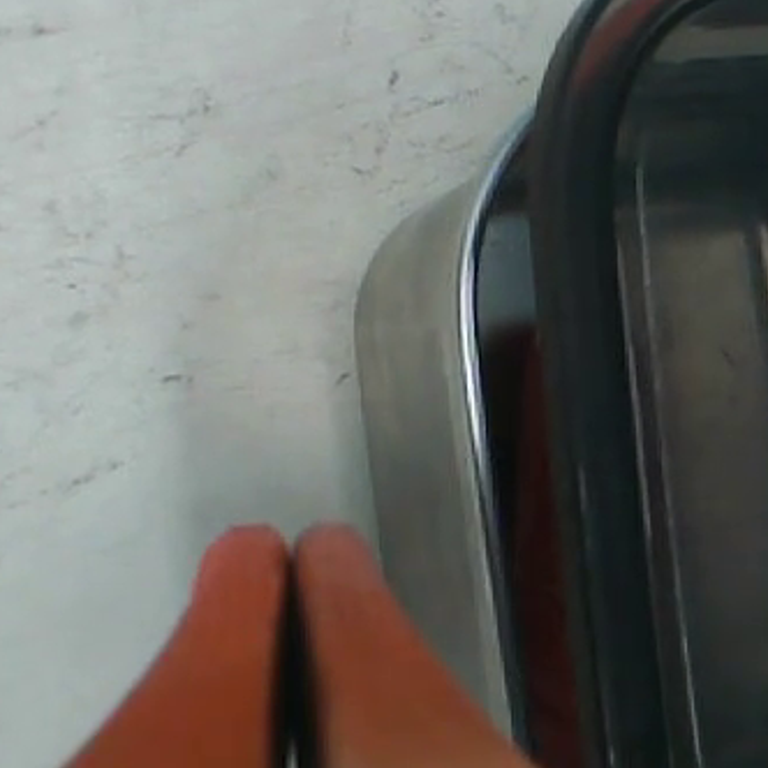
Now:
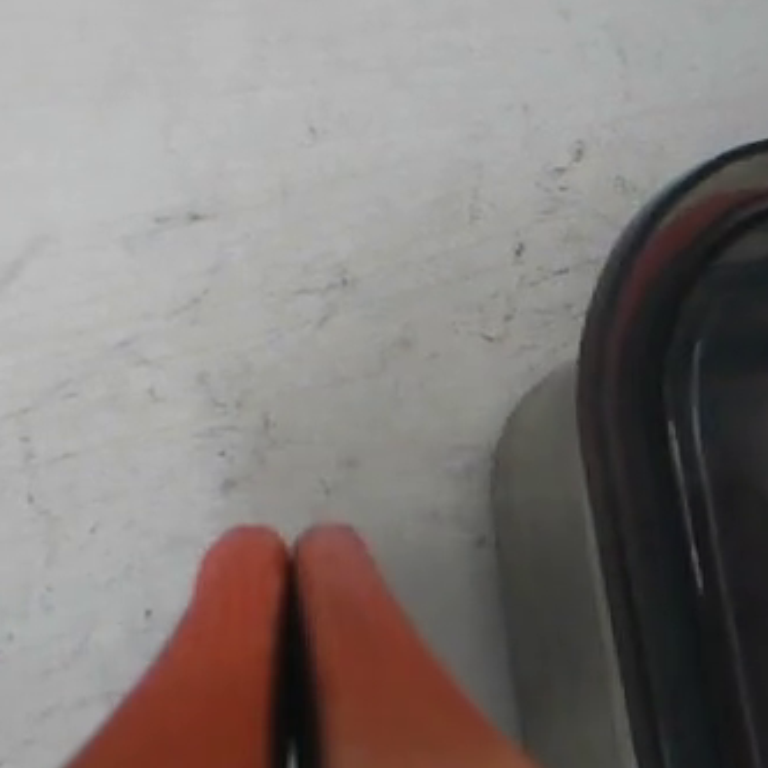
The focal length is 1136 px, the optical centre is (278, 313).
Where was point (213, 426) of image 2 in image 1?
[62, 257]
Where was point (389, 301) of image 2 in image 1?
[254, 129]
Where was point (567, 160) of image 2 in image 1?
out of view
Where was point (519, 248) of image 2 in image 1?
[393, 76]
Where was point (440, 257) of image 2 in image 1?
[309, 84]
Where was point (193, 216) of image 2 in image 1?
[37, 29]
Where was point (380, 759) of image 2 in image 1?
on the gripper
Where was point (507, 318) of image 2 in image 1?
[378, 150]
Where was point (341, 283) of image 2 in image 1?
[202, 108]
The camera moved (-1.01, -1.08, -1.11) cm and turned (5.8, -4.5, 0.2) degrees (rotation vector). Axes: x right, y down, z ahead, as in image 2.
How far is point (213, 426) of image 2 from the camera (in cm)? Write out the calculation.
Match in image 1: (62, 257)
Lens distortion: small
With the camera's turn undone = (62, 257) rotated by (-5.8, 4.5, -0.2) degrees = (153, 373)
Disparity in x = 153 - 213 = -60 px
Pixels from centre = 153 - 278 = -125 px
Depth = (focal length × move right - pixels from centre × move ahead) / disparity = (1136 × (-1.01) - (-125) × (-1.11)) / (-60) = (-1147.36 - 138.75) / (-60) = -1286.11 / (-60) = 21.4 cm
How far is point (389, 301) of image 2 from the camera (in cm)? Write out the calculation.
Match in image 1: (254, 129)
Lens distortion: small
With the camera's turn undone = (254, 129) rotated by (-5.8, 4.5, -0.2) degrees = (343, 245)
Disparity in y = 245 - 301 = -56 px
Pixels from centre = 245 - 313 = -68 px
Depth = (focal length × move down - pixels from centre × move ahead) / disparity = (1136 × (-1.08) - (-68) × (-1.11)) / (-56) = (-1226.88 - 75.48) / (-56) = -1302.36 / (-56) = 23.3 cm
